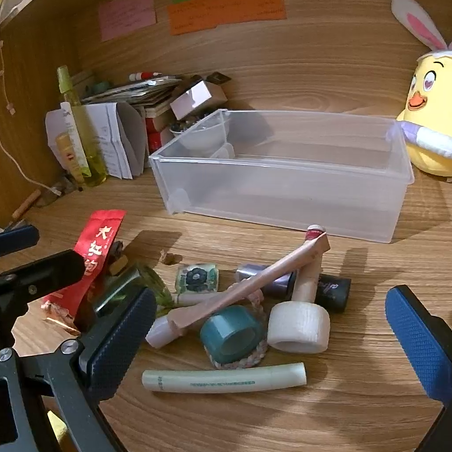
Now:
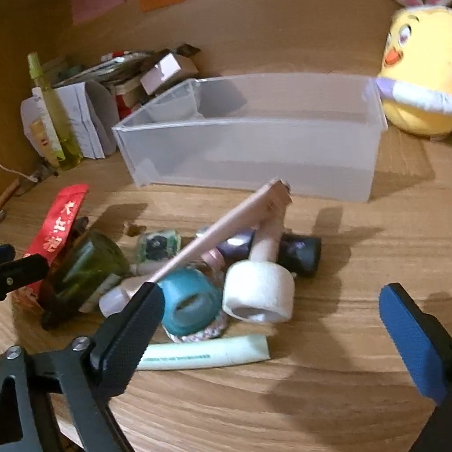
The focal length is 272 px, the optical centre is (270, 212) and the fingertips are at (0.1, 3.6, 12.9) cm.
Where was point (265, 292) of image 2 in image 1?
[306, 329]
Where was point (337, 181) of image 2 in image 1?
[363, 223]
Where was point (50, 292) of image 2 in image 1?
[89, 316]
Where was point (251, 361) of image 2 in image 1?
[290, 387]
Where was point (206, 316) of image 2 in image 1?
[248, 346]
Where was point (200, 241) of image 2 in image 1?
[250, 284]
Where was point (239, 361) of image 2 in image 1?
[279, 387]
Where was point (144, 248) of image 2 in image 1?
[183, 279]
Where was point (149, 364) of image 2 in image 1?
[196, 388]
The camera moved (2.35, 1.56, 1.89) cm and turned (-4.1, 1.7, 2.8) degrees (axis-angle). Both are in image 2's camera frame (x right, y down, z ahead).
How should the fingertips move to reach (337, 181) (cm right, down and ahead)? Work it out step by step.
In image 1: (363, 223)
Lens distortion: too large to triangulate
Estimated depth: about 22.3 cm
Right of the camera = (x - centre x) * depth / focal length = (337 - 270) * 22.3 / 272 = 5.5 cm
Down from the camera = (y - centre y) * depth / focal length = (181 - 212) * 22.3 / 272 = -2.5 cm
Offset = (right, down, depth) - fingertips = (5.5, -2.5, 22.3) - (0.1, 3.6, 12.9) = (5.4, -6.1, 9.4) cm
If I closed now, would that point be between the fingertips? no
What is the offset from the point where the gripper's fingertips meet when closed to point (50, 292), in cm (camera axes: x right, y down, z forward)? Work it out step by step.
In image 1: (89, 316)
Lens distortion: too large to triangulate
Estimated depth: about 14.6 cm
Right of the camera: about -16.3 cm
Down from the camera: about 6.0 cm
Offset = (right, down, depth) - fingertips = (-16.3, 6.0, 14.6) - (0.1, 3.6, 12.9) = (-16.4, 2.4, 1.7) cm
If I closed now, would that point be between the fingertips? no
